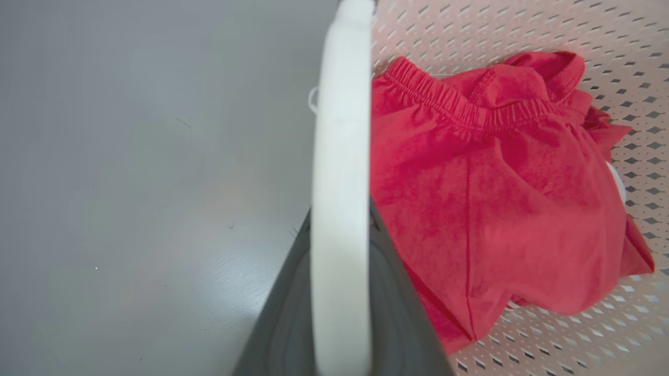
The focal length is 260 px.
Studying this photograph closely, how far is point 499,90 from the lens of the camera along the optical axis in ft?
0.528

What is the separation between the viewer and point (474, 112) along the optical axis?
15.9 cm

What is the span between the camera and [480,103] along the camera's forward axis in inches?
6.35
